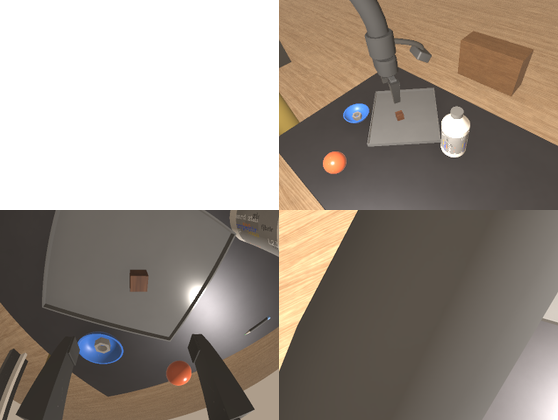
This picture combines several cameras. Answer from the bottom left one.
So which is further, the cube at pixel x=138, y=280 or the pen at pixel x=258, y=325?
The pen.
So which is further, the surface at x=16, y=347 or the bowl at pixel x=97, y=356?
The surface at x=16, y=347.
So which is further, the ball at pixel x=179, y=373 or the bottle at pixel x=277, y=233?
The ball.
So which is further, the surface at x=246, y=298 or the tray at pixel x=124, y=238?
The surface at x=246, y=298.
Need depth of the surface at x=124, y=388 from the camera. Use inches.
15.5 inches.
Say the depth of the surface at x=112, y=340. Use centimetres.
26.6 centimetres.
